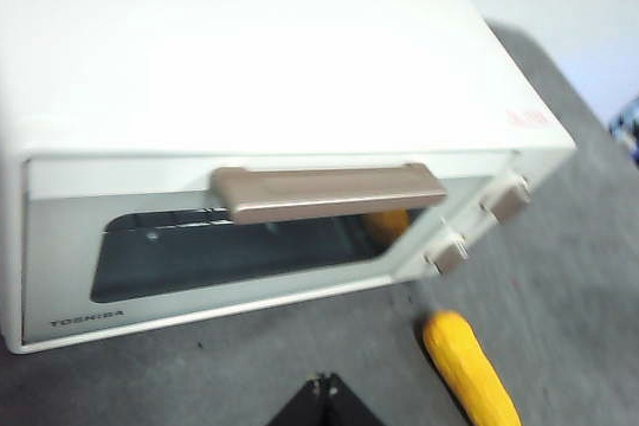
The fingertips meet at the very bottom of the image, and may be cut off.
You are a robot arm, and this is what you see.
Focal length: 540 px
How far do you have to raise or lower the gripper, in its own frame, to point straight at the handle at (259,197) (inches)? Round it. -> 1 inch up
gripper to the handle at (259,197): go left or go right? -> left
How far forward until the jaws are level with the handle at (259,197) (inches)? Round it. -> around 5 inches
